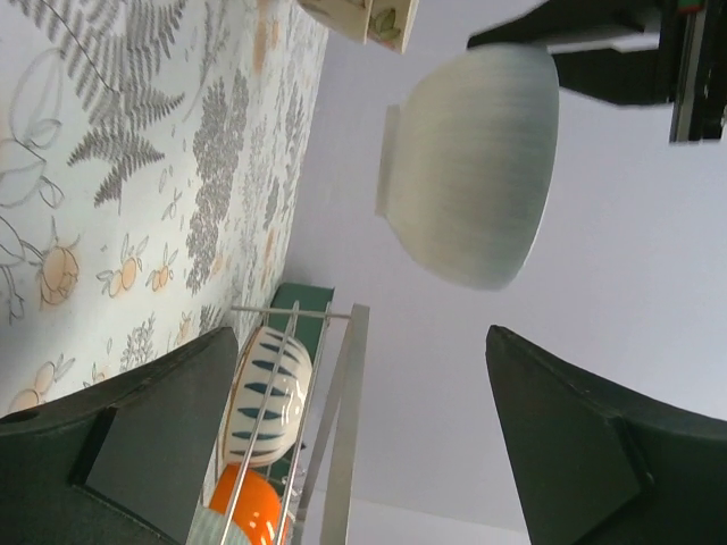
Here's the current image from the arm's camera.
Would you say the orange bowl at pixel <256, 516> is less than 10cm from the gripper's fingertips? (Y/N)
N.
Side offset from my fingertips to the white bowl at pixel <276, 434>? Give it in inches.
2.4in left.
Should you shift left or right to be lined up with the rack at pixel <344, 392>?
Left.
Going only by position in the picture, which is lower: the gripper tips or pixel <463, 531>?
Pixel <463, 531>.
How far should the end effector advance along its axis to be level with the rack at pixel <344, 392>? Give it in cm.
5.3cm.
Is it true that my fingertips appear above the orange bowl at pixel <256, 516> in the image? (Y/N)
Y.
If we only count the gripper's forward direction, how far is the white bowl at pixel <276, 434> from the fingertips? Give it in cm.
3.9cm.
